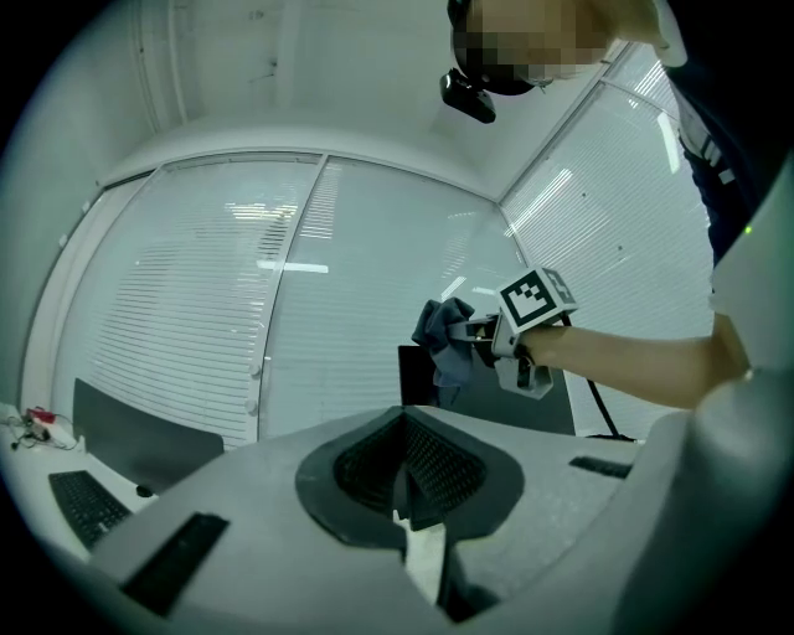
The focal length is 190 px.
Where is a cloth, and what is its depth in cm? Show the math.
Position in the image: (450, 356)
Opposite edges: (440, 386), (444, 302)
Apparent span = sqrt((444 - 440)^2 + (386 - 302)^2) = 84 px
Physical span: about 15.1 cm
Distance = focal length * physical span / apparent span = 190 * 15.1 / 84 = 34.2 cm
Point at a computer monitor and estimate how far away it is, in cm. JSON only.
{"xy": [484, 399], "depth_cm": 39.9}
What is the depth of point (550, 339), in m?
0.186
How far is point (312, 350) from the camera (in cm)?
51.3
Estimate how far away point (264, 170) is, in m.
0.730
